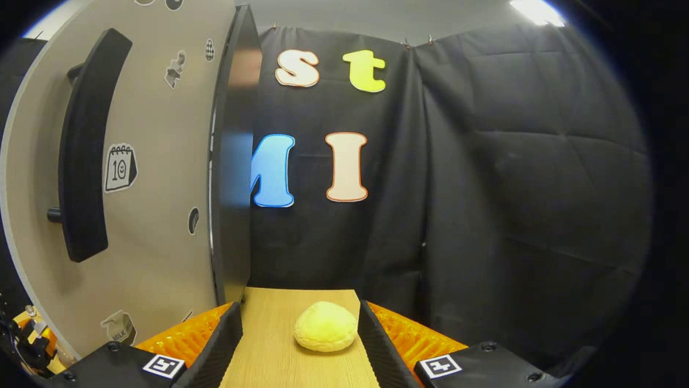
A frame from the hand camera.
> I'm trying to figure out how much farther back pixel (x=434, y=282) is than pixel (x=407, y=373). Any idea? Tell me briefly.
My estimate is 74.0 cm.
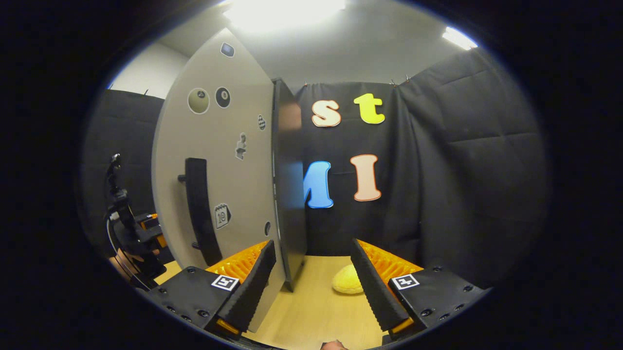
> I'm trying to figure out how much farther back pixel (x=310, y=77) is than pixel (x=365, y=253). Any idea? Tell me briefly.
My estimate is 86.0 cm.
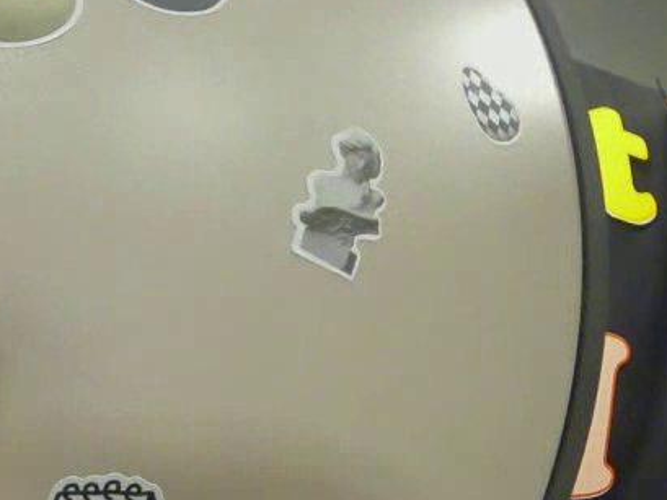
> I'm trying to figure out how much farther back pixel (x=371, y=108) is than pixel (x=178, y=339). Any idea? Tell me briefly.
My estimate is 6.5 cm.
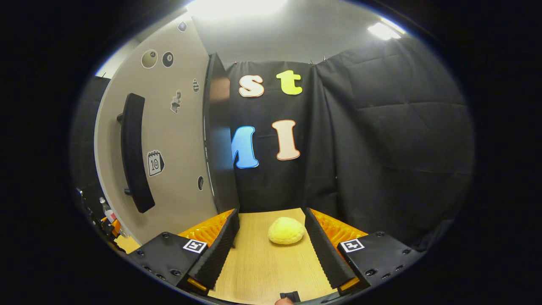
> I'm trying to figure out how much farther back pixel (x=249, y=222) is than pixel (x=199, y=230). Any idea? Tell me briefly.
My estimate is 60.0 cm.
